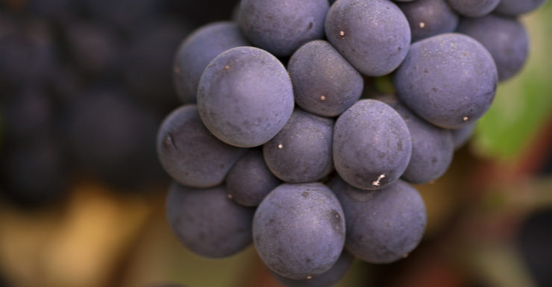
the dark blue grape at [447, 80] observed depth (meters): 0.121
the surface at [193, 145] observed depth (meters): 0.125
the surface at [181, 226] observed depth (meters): 0.134
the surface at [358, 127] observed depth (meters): 0.117
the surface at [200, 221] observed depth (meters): 0.131
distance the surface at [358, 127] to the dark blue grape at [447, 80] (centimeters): 1.6
